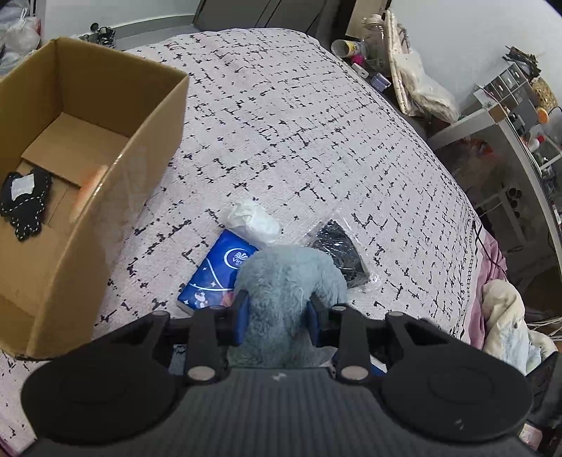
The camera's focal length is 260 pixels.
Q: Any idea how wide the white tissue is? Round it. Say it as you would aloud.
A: Three centimetres
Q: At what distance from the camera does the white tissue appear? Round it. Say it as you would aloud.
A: Nineteen centimetres
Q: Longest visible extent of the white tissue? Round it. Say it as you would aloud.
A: Four centimetres
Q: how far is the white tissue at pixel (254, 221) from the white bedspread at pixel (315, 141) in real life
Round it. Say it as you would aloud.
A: Eighteen centimetres
